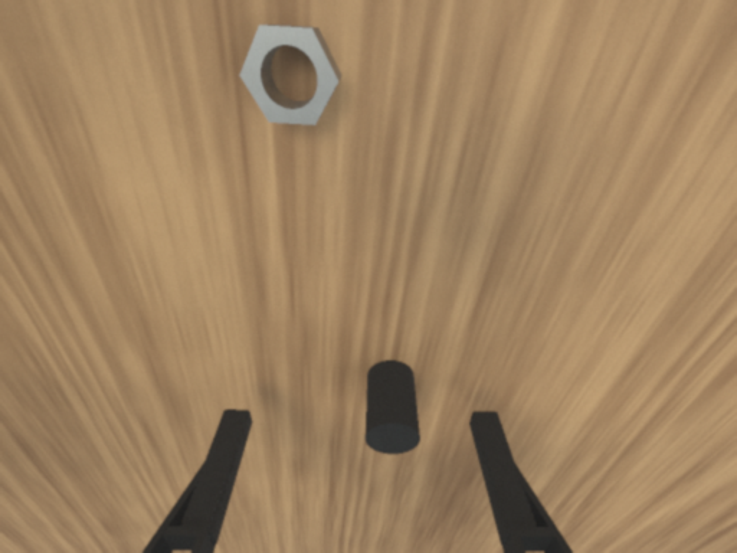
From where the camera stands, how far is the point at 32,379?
0.135 metres

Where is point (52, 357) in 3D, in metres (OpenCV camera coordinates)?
(-0.110, 0.028, 0.128)

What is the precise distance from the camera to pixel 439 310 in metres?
0.112

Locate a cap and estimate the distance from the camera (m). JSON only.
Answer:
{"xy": [392, 408], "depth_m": 0.109}

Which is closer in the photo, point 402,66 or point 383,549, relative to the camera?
point 402,66

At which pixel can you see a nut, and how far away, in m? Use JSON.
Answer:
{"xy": [267, 85], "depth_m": 0.072}

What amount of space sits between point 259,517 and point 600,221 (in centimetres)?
21.5

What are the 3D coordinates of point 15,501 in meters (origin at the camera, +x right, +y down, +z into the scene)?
(-0.188, 0.120, 0.195)

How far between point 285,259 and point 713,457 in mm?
195

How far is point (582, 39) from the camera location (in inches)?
2.80

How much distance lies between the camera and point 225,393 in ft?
0.451

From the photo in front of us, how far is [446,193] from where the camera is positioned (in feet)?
0.295

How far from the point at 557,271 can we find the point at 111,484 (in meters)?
0.223

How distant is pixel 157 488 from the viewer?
0.183 meters

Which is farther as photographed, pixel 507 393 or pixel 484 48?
pixel 507 393

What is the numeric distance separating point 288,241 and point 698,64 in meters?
0.097

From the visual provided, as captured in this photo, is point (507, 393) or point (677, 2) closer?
point (677, 2)

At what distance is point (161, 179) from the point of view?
0.293 ft

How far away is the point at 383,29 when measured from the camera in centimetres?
7.1
